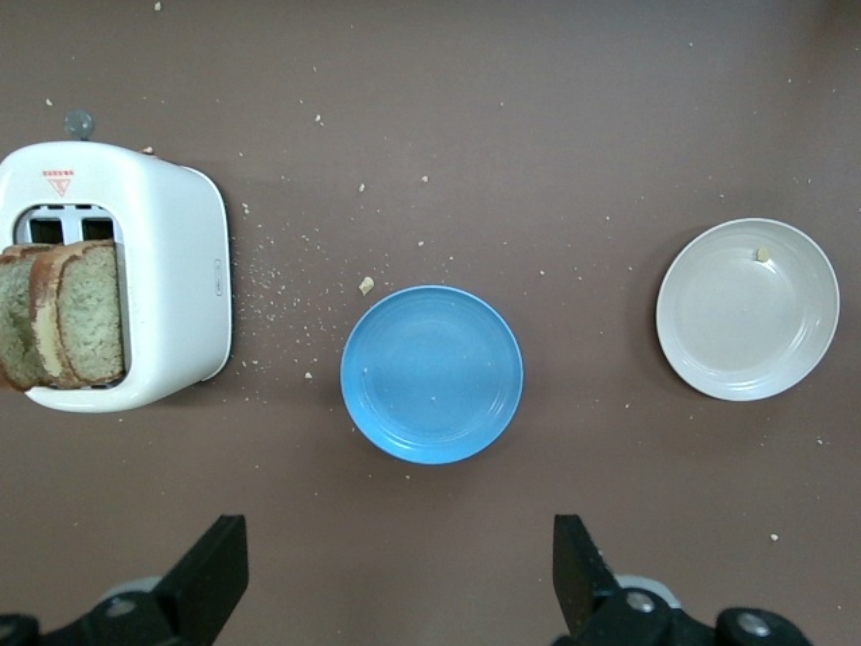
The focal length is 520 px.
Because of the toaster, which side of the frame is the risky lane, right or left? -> left
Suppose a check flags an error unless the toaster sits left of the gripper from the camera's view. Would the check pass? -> yes
